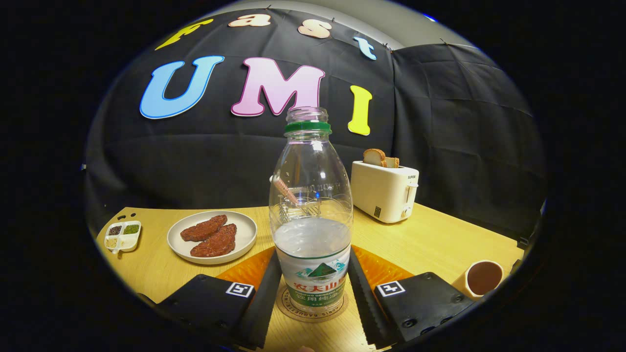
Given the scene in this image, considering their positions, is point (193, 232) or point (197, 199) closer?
point (193, 232)

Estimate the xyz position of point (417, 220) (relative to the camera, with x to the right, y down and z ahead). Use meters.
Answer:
(0.315, 0.137, 0.422)

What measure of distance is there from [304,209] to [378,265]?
0.075 meters

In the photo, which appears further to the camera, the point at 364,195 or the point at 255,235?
the point at 364,195

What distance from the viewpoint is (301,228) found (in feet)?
0.305

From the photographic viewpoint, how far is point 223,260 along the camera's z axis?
0.195 m

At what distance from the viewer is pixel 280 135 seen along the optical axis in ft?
1.669

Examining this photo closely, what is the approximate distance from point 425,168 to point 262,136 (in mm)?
952

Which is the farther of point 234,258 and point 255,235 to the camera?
point 255,235

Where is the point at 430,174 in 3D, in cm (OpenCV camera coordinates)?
(71.4, -6.0, 84.0)

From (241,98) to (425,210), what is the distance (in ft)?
2.566

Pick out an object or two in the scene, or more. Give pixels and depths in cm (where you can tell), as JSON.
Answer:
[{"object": "plate", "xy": [186, 249]}, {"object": "cream toaster", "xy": [384, 190], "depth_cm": 38.5}, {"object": "wooden worktop", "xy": [440, 244], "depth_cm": 27.8}, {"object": "cup", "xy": [483, 277]}, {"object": "round coaster", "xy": [288, 304]}, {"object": "small divided dish", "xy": [122, 235]}]

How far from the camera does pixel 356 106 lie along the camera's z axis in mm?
690

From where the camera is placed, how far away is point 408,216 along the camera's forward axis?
0.403 m

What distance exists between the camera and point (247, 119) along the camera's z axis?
437 millimetres

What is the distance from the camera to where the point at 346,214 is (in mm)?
103

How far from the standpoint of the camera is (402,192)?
36.6 centimetres

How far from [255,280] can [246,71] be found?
62.8 cm
